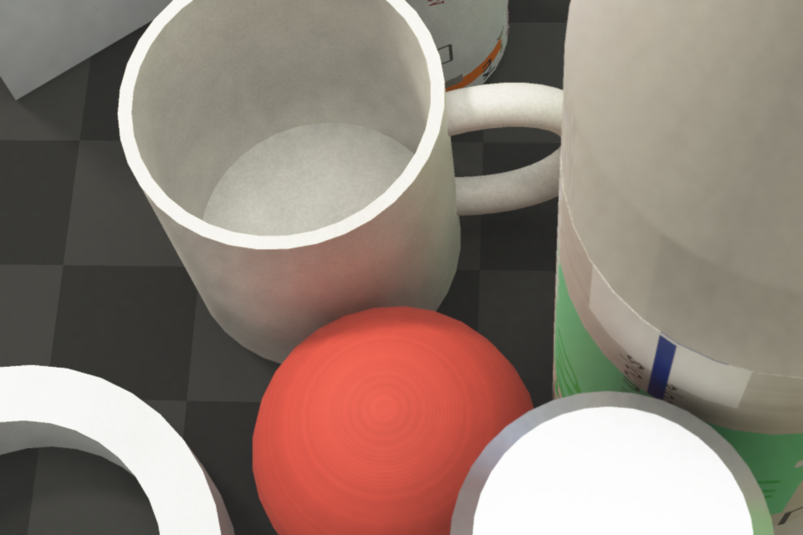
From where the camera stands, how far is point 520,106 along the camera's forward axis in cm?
35.6

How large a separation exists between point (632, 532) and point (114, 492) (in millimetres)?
186

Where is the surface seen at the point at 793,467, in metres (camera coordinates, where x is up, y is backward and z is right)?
(-0.038, -0.297, 0.074)

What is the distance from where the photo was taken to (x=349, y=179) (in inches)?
16.79

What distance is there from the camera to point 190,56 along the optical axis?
376 millimetres

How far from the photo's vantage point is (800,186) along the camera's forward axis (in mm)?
201

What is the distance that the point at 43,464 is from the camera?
407 millimetres

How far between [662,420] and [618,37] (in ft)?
0.247

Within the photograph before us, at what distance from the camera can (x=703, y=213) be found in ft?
0.693

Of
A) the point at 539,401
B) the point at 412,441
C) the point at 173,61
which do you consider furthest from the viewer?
the point at 539,401

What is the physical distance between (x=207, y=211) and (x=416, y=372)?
10.9 cm

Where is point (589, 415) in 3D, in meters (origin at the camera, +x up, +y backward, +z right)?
(-0.025, -0.262, 0.031)

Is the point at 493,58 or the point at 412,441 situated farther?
the point at 493,58

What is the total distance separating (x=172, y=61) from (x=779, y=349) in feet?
0.606

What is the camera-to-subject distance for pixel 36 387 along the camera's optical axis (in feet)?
1.278

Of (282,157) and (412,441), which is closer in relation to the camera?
(412,441)

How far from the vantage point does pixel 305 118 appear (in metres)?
0.430
